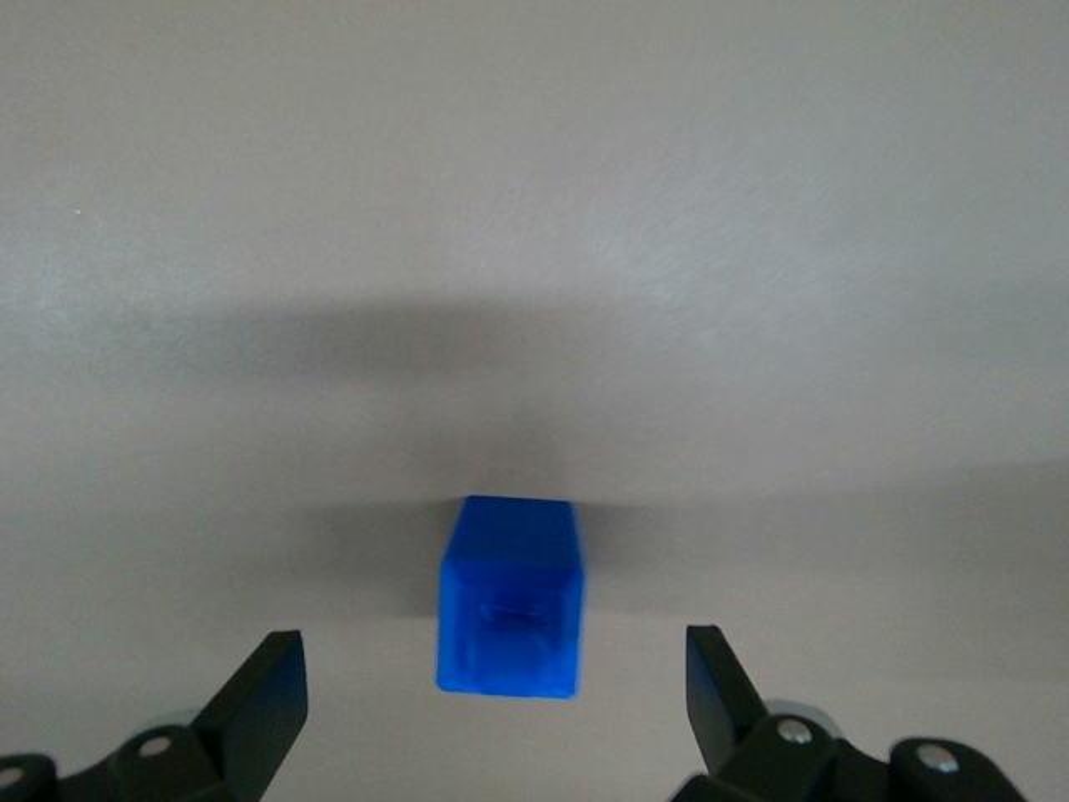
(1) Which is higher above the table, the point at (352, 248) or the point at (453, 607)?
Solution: The point at (453, 607) is higher.
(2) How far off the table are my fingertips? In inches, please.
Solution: The tips are 4 inches up.
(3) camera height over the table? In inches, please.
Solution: The camera is at 10 inches.
